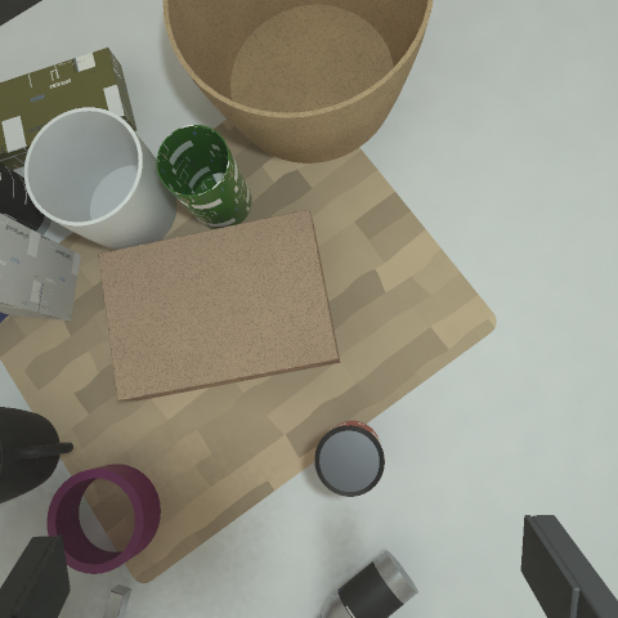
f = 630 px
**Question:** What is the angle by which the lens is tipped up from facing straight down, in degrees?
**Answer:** 10

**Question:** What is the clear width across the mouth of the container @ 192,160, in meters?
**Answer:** 0.06

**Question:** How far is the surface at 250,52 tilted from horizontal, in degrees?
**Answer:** 0

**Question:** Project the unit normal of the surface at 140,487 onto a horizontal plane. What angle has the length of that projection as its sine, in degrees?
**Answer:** 89

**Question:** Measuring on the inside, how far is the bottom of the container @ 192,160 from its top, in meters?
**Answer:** 0.11

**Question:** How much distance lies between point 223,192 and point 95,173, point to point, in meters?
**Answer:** 0.18

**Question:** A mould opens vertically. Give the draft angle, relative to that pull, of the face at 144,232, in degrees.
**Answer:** 3

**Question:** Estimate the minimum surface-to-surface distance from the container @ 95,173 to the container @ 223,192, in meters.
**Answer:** 0.01

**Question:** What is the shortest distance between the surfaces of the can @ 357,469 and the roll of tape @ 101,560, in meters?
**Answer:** 0.17

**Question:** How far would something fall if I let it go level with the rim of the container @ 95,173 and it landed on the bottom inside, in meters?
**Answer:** 0.12

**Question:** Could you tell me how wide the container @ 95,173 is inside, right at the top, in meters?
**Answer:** 0.10

